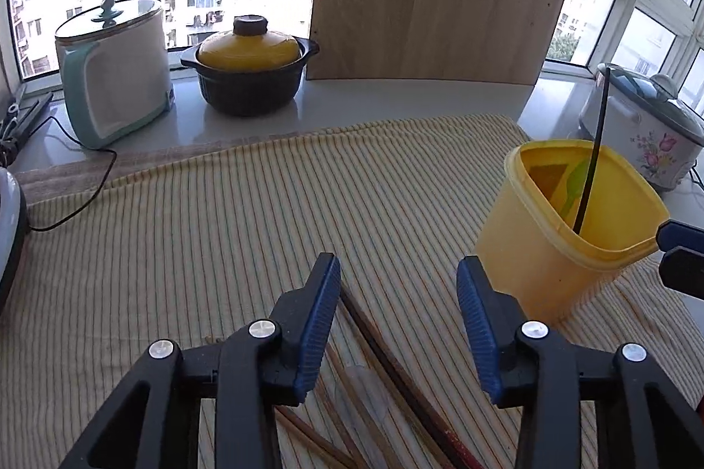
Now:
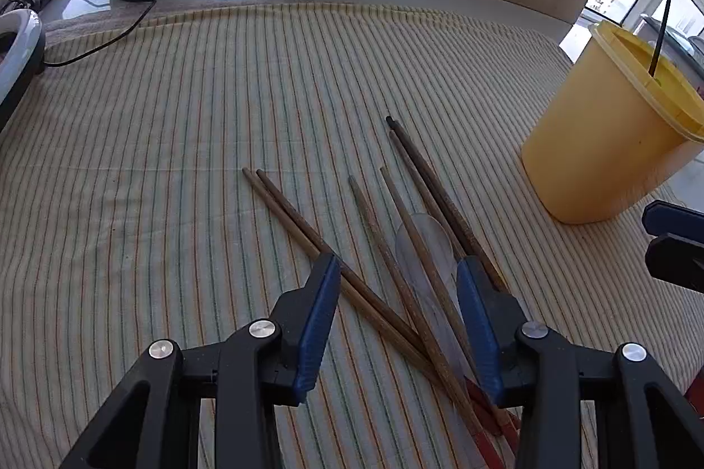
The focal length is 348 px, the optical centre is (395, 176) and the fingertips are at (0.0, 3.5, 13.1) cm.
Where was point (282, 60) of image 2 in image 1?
[231, 218]
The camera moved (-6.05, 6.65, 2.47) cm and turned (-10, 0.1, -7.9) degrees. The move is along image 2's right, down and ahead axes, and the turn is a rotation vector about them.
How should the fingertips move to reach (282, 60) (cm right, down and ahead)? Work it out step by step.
In image 1: (231, 218)
Lens distortion: too large to triangulate
Depth by eye: about 28.2 cm
Right of the camera: about -9.9 cm
Down from the camera: about -10.2 cm
Offset = (right, down, depth) - fingertips = (-9.9, -10.2, 28.2) - (0.0, 3.5, 13.1) = (-9.9, -13.7, 15.1) cm
Would the fingertips close on that exact spot? no
